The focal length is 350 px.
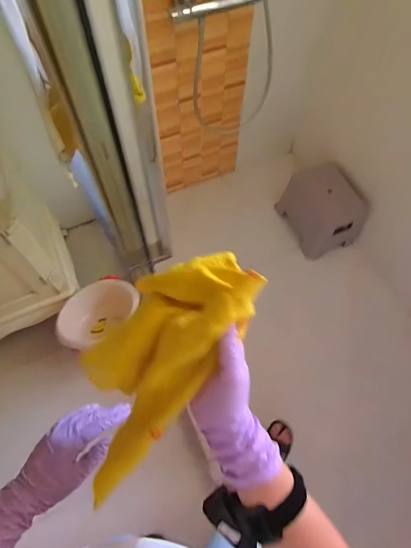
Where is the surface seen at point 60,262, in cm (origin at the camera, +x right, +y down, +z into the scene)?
(-54.2, -4.3, 132.4)

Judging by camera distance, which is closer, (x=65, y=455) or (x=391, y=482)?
(x=65, y=455)

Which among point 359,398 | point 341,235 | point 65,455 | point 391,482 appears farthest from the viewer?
point 341,235

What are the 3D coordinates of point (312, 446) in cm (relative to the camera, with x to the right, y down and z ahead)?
(44.0, 70.9, 145.3)

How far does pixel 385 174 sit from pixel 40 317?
58.69 inches

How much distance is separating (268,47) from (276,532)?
140.9 cm

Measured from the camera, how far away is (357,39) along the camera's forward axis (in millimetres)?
1305

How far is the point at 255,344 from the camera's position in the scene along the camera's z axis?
5.533 feet

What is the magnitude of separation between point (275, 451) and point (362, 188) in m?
1.44

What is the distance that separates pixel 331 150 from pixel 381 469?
1.32 meters

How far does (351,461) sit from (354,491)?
0.328 feet

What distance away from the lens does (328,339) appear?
5.049ft

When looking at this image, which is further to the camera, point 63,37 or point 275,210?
point 275,210

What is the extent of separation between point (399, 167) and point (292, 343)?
0.85m

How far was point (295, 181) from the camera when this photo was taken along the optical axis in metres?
1.65

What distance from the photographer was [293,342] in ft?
5.30

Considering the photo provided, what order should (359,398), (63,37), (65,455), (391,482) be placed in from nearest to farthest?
1. (63,37)
2. (65,455)
3. (391,482)
4. (359,398)

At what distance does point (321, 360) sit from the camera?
1538 millimetres

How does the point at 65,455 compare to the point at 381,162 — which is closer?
the point at 65,455

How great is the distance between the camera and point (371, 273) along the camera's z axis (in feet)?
4.84

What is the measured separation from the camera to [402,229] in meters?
1.40

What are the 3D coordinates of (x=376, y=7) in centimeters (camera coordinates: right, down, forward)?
(58.4, -91.1, 120.8)

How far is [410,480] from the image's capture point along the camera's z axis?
1227 millimetres
